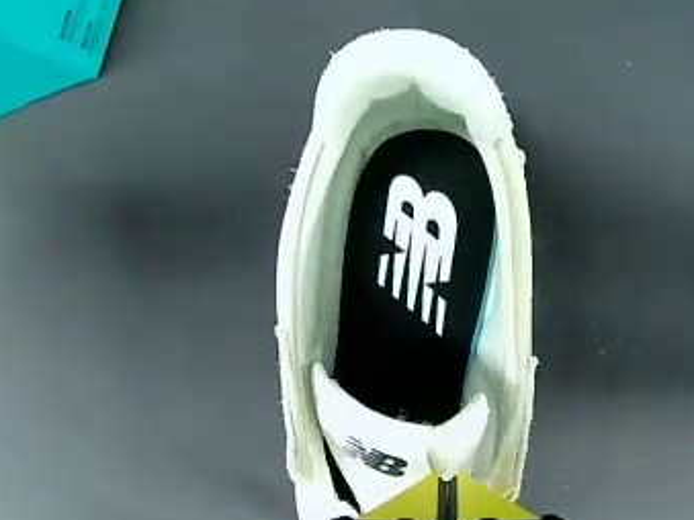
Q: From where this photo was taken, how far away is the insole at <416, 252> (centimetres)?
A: It's about 16.4cm away.
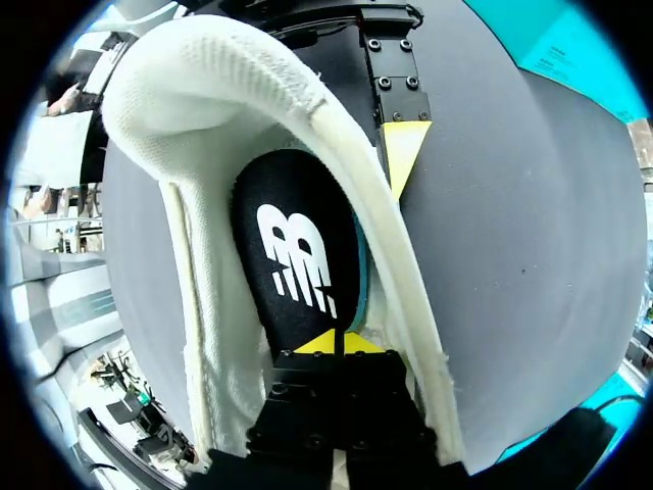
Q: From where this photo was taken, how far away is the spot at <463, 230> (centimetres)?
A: It's about 11.4cm away.
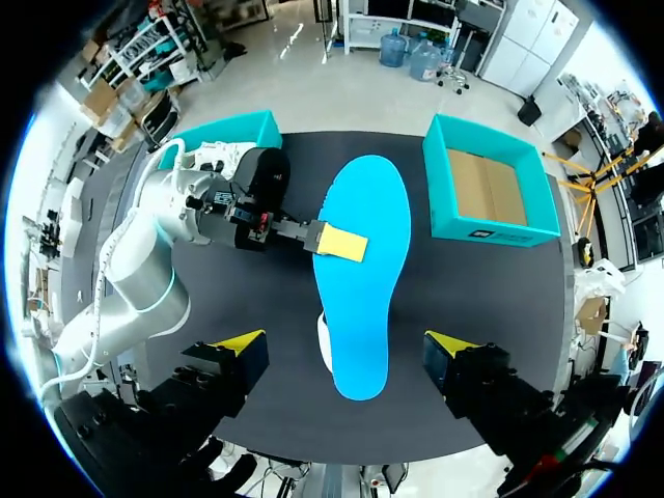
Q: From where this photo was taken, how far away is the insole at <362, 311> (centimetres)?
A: It's about 20.0cm away.
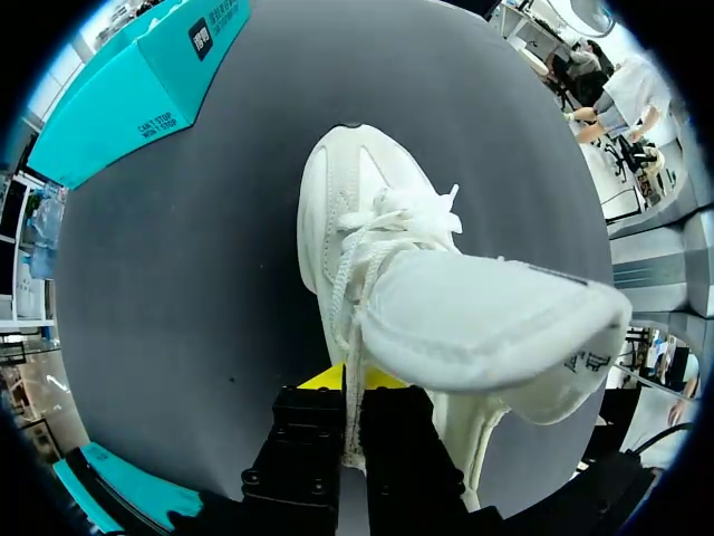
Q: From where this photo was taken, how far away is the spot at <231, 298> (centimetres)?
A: It's about 16.9cm away.
